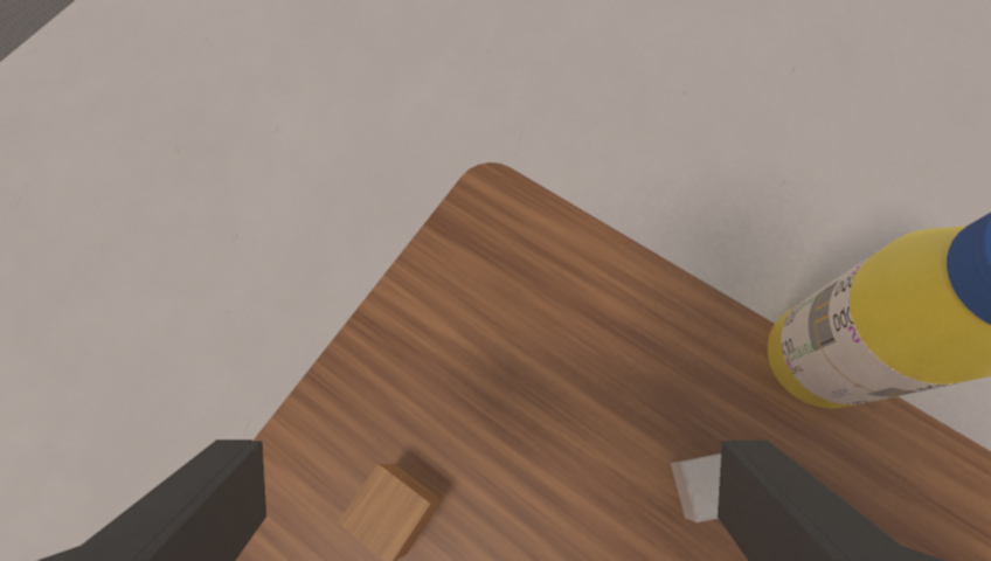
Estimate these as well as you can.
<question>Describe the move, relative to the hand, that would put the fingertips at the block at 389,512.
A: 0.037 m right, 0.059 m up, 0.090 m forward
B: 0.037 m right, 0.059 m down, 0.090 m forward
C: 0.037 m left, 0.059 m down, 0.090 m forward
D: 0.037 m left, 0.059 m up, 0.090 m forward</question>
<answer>C</answer>
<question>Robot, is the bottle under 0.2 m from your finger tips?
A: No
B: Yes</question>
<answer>B</answer>
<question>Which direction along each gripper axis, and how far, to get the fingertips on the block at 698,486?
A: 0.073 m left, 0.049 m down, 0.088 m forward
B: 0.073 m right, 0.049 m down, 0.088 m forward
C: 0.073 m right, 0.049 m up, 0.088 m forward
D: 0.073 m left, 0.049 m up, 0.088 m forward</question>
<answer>B</answer>
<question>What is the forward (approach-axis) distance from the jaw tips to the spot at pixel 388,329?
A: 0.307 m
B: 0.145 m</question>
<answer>B</answer>
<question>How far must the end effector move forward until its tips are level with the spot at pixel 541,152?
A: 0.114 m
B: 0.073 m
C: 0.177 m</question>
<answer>C</answer>
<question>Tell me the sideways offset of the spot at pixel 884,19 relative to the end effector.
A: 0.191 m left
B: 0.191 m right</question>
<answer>B</answer>
